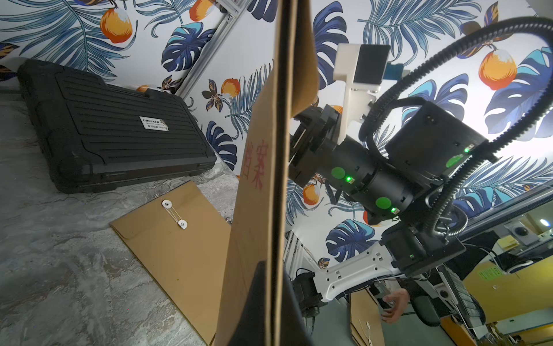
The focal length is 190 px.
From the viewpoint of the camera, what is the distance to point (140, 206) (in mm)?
447

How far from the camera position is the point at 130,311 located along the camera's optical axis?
332mm

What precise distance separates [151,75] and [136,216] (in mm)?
489

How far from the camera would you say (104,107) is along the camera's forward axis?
17.20 inches

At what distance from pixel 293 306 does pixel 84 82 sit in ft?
1.989

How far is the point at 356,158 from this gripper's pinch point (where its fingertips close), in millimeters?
174

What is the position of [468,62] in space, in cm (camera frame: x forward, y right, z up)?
(54.6, 55.6, 26.8)

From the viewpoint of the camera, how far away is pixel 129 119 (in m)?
0.471

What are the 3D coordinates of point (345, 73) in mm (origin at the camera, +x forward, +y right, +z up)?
(202, 76, 88)

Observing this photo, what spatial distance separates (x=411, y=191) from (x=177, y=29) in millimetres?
730

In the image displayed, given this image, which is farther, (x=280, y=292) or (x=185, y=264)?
(x=185, y=264)

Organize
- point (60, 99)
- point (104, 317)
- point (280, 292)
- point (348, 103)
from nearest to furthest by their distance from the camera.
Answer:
point (280, 292), point (348, 103), point (104, 317), point (60, 99)

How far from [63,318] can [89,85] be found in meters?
0.426

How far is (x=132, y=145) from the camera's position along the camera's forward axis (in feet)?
1.422

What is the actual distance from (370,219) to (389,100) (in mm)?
145

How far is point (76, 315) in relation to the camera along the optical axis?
28.7cm

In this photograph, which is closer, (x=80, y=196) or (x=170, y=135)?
(x=80, y=196)

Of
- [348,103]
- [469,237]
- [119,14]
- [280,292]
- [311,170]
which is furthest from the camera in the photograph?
[469,237]

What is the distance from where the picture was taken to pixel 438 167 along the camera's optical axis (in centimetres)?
19.7

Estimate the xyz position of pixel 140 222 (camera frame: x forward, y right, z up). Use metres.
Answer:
(0.426, -0.290, -0.121)

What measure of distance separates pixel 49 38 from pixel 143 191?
1.137ft

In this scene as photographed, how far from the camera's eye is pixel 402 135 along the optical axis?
0.683 ft

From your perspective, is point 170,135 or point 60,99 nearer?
point 60,99

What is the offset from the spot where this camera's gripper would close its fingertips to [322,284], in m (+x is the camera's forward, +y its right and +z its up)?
(0.401, 0.128, -0.238)

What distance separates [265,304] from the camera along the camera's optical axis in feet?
0.211

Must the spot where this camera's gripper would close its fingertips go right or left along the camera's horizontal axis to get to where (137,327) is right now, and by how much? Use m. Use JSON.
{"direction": "left", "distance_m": 0.228}

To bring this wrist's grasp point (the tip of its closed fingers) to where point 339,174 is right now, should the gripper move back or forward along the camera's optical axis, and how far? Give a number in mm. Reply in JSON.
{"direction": "forward", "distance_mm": 140}
